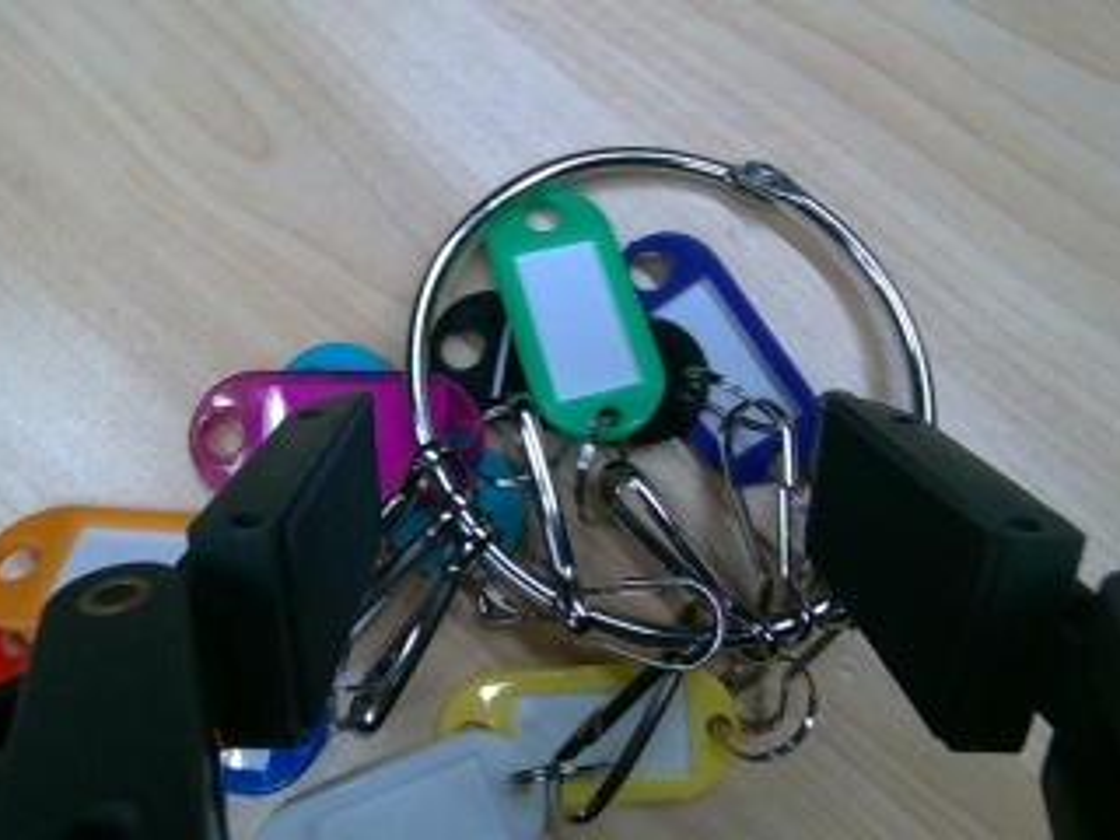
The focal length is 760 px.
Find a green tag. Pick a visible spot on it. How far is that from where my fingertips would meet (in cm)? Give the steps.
Where the fingertips would meet: pixel (594, 464), depth: about 11.2 cm
Green tag: pixel (579, 323), depth: about 12.5 cm
Forward = object depth - fingertip depth = 12.5 - 11.2 = 1.3 cm
Right of the fingertips: about -0.1 cm
Down from the fingertips: about -2.2 cm
Total distance = sqrt(forward^2 + right^2 + down^2) = sqrt(1.3^2 + (-0.1)^2 + (-2.2)^2) = 2.6 cm
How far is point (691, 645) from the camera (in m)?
0.11
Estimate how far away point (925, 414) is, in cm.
13.3
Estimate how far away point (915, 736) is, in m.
0.13
